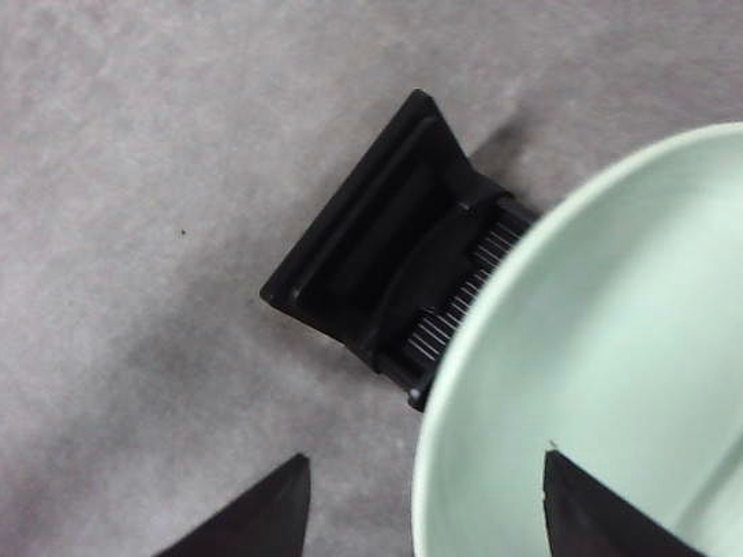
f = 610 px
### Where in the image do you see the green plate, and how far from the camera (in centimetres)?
x=631, y=341, 20.7 centimeters

